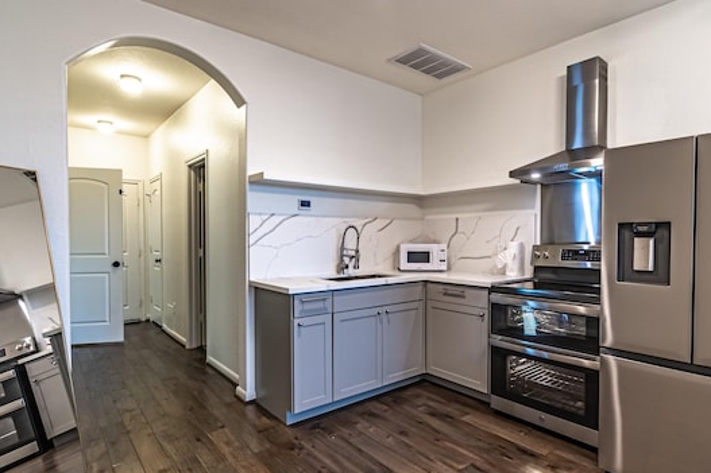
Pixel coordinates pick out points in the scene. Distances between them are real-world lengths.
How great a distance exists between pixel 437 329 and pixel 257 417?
152 cm

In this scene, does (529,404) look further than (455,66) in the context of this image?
No

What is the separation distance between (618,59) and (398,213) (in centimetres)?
222

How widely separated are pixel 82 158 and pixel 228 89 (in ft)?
13.0

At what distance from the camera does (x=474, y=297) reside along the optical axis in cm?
301

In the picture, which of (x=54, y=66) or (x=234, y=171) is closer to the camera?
(x=54, y=66)

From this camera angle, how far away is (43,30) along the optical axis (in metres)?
2.40

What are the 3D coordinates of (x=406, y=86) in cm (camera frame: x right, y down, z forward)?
(53, -151, 413)

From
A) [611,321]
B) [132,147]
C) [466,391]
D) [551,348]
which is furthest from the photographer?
[132,147]

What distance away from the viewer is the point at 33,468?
6.88 feet

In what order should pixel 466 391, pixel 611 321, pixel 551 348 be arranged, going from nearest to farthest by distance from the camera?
pixel 611 321 < pixel 551 348 < pixel 466 391

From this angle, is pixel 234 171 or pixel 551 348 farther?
pixel 234 171

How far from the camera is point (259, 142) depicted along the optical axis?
322 cm

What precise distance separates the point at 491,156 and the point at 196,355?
3.63m

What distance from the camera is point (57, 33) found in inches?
95.9

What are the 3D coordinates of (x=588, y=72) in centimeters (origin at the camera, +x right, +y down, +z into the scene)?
(166, -117, 281)

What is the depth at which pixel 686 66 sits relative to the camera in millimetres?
2468

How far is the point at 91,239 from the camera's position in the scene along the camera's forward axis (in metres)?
5.24

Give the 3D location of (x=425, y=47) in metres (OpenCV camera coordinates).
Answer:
(0.56, -1.49, 3.21)

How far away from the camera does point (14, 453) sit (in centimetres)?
204

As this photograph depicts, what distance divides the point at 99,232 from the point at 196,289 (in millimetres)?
1657

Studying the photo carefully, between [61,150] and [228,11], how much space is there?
1367 millimetres

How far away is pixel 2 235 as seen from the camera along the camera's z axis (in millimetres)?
2196
